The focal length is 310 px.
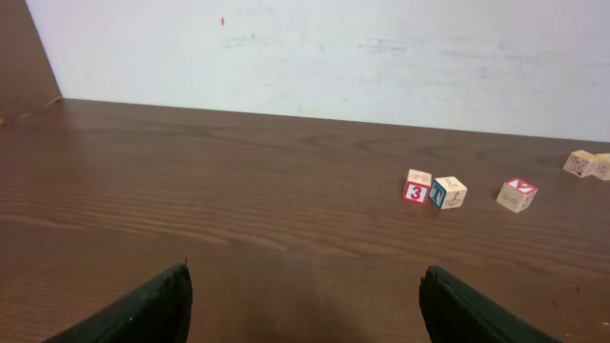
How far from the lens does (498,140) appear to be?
0.57 metres

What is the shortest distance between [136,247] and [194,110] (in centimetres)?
36.8

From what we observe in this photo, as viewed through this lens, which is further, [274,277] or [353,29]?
[353,29]

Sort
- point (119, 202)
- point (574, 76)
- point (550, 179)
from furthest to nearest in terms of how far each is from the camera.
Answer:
1. point (574, 76)
2. point (550, 179)
3. point (119, 202)

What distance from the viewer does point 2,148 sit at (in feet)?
1.52

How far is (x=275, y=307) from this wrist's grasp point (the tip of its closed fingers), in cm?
19.3

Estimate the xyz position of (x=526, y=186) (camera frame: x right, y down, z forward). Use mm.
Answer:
(277, 18, 387)

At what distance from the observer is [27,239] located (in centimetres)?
31.7

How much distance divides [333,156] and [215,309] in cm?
29.1

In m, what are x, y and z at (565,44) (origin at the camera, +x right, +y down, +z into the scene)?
(0.422, -0.209, 0.500)

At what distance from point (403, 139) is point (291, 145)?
0.663ft

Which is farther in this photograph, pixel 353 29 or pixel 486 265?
pixel 353 29

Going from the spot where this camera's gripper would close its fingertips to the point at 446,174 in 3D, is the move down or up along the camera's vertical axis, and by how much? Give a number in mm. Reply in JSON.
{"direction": "up", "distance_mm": 30}

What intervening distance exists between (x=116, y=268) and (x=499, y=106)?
63.5 cm

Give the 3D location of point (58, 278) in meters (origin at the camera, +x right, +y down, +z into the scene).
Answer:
(-0.227, 0.097, 0.280)

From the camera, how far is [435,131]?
58.8 cm

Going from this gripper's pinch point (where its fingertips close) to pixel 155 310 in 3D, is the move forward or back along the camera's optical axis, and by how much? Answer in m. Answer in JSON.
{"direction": "back", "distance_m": 0.022}

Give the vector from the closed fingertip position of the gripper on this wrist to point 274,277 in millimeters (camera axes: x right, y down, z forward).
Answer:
(-30, 66, 198)

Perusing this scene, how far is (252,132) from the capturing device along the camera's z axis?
1.792 feet

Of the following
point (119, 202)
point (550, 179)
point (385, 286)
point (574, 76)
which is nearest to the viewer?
point (385, 286)

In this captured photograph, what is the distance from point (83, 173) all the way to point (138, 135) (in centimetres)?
12.1

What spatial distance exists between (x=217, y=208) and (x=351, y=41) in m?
0.35

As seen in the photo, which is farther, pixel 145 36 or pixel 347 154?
pixel 145 36

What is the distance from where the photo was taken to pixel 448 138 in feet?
1.85

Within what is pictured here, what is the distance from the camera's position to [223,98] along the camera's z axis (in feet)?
1.97

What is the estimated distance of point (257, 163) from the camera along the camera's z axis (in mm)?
462

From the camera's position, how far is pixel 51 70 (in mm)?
605
